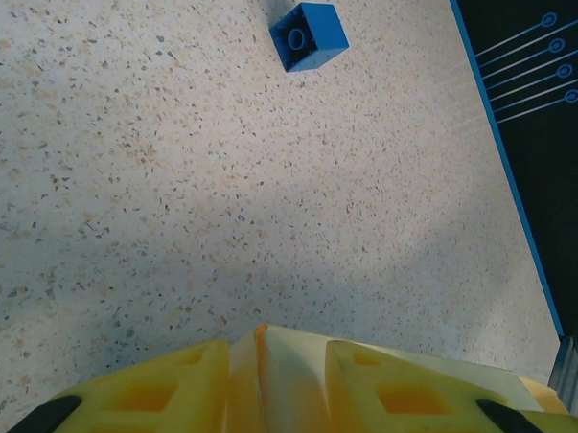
Q1. Describe the move, relative to the hand, that would put the fingertips at the paper box @ <296, 404>. (in centimetres)
A1. Right 0.5 cm, down 0.7 cm and back 0.7 cm

Q2. Please find the distance between the blue cube @ <308, 35> and the gripper's fingertips. (in centimetres)
A2. Roughly 21.9 cm

